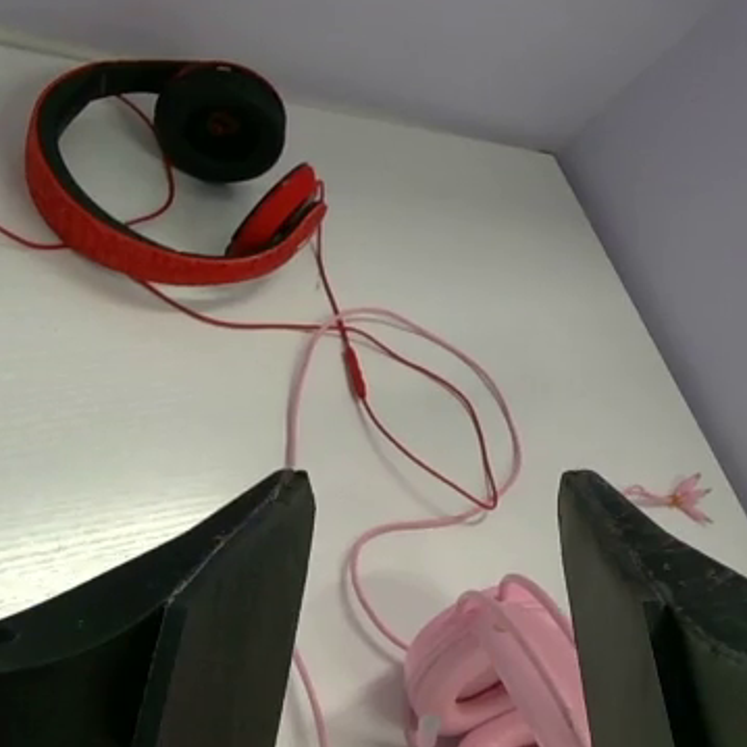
At what distance from the camera does the round ear cup at x=219, y=117 appear? Use a full sentence.
Answer:
The camera sees the round ear cup at x=219, y=117 at a depth of 569mm.
For my lab report, what is the width of the round ear cup at x=219, y=117? Use a full sentence.
Answer:
The span of the round ear cup at x=219, y=117 from edge to edge is 88mm.
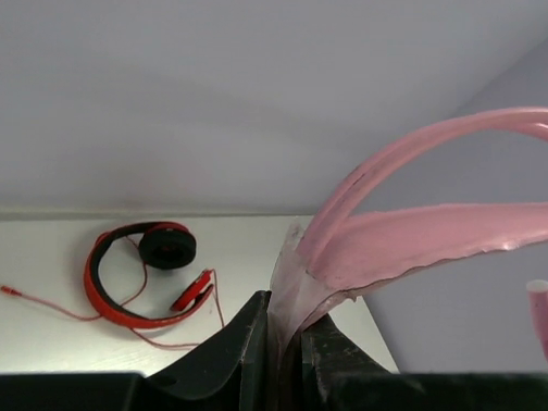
At what distance from the camera does the pink headphones at x=347, y=256 appear? Use a full sentence.
Answer:
The camera sees the pink headphones at x=347, y=256 at a depth of 124mm.
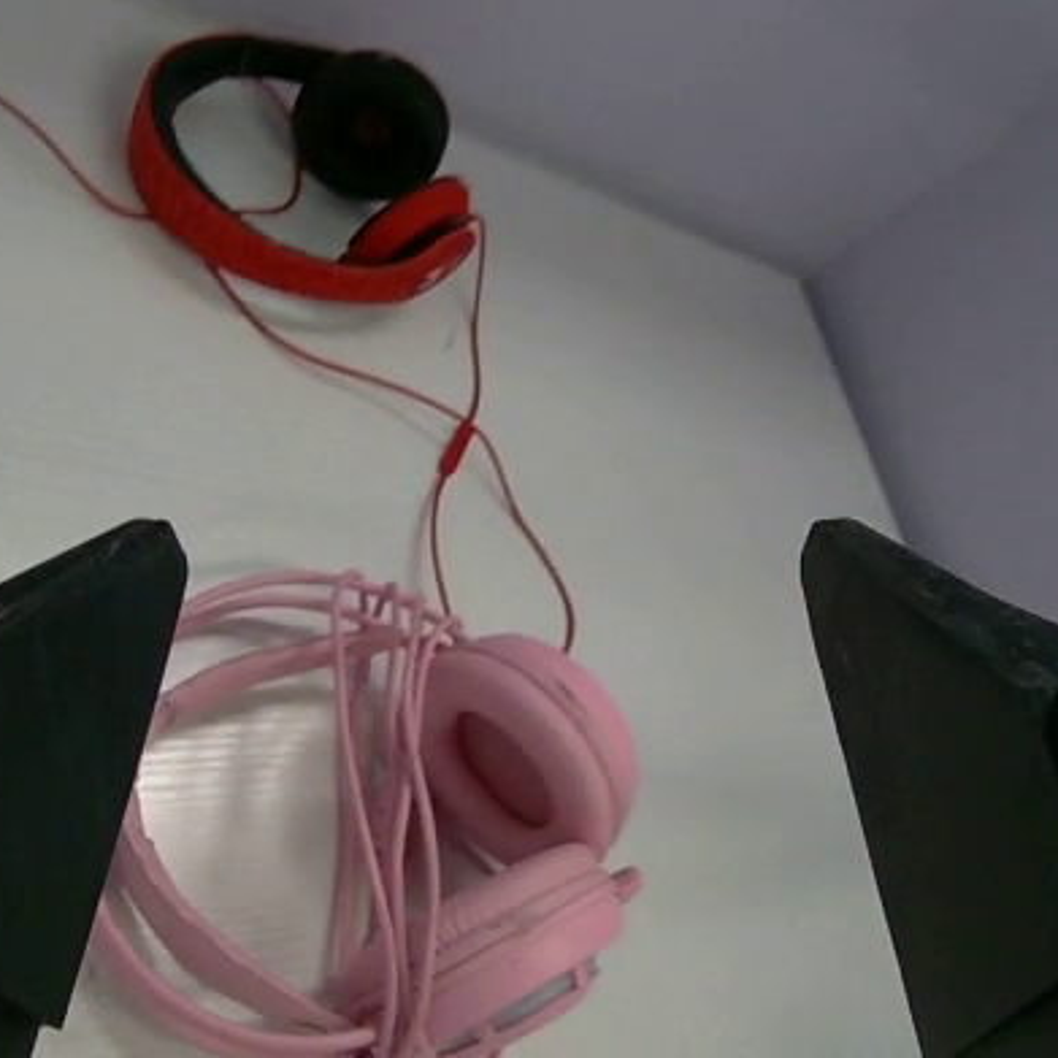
At what distance from the camera does the red-and-black headphones at x=369, y=117 appear? Use a full sentence.
Answer:
The camera sees the red-and-black headphones at x=369, y=117 at a depth of 608mm.
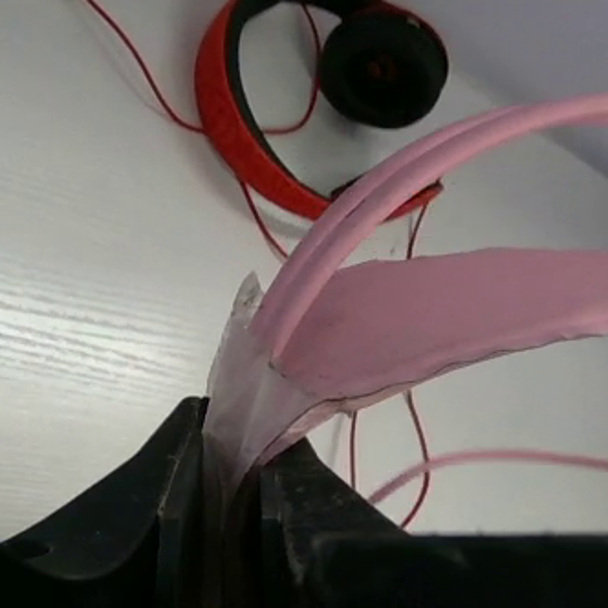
At what distance from the camera does the round ear cup at x=381, y=61 appear? Use a full sentence.
Answer:
The camera sees the round ear cup at x=381, y=61 at a depth of 499mm.
